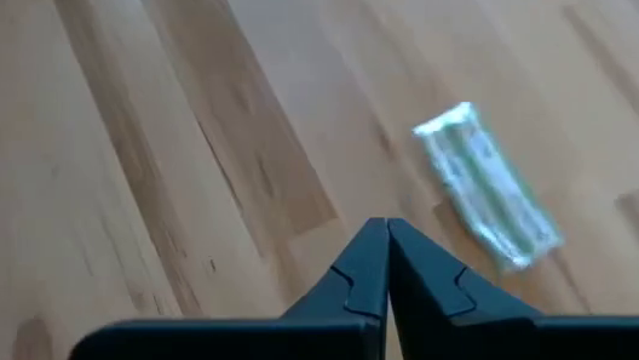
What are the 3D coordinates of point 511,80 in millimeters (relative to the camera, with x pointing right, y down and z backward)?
(111, -58, -216)

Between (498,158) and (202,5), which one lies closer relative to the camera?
(498,158)

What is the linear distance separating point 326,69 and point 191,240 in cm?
11.6

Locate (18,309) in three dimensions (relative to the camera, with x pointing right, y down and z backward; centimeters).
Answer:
(-14.3, 6.1, -20.1)

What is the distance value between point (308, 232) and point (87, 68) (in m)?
0.15

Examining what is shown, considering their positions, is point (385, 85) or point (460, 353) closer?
point (460, 353)

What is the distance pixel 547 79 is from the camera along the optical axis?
0.705ft

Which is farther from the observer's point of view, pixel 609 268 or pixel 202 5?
pixel 202 5

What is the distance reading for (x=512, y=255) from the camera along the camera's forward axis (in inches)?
7.70

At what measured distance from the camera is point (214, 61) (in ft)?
0.73

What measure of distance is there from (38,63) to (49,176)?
0.216 ft

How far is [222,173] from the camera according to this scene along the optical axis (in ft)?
0.69

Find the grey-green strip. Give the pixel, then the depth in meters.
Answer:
(488, 184), 0.204 meters

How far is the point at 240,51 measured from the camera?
225mm

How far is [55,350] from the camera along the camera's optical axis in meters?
0.20

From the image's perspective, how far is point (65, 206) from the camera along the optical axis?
211 mm

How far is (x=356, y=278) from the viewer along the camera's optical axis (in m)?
0.07

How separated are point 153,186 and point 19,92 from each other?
0.09 meters
